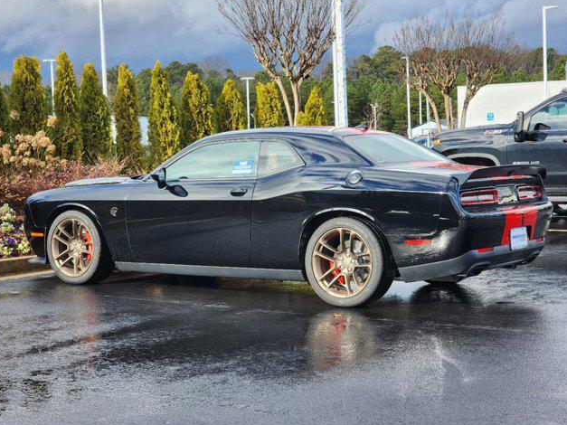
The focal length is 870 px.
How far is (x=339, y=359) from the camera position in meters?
5.58

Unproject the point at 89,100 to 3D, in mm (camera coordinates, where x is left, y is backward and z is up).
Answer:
(4629, -20667, 2659)

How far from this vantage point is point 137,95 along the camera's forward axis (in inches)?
889

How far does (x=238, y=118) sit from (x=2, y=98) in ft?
37.4

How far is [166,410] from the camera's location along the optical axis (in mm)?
4540

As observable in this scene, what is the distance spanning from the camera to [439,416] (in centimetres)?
431

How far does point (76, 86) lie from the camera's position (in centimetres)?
2056

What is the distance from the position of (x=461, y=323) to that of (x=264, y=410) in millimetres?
2578

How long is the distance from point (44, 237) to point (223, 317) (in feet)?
9.82

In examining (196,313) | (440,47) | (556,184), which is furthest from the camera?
(440,47)

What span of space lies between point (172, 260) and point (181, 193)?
66 cm

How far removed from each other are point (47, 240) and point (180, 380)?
14.7 ft

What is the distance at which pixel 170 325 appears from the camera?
22.3 feet

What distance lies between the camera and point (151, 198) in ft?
27.5

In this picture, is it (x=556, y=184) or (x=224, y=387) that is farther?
(x=556, y=184)

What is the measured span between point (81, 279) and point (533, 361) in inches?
200

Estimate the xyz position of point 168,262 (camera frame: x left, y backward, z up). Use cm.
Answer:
(110, -830, -48)

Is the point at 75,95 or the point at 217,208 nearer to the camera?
the point at 217,208

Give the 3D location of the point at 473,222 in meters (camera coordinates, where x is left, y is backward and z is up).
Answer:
(-1.51, -6.90, -0.08)

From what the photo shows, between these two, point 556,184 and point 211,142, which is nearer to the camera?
point 211,142

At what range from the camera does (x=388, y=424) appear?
166 inches

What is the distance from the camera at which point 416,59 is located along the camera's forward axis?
49276 millimetres

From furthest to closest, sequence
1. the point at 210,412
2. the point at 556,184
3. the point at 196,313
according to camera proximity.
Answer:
1. the point at 556,184
2. the point at 196,313
3. the point at 210,412
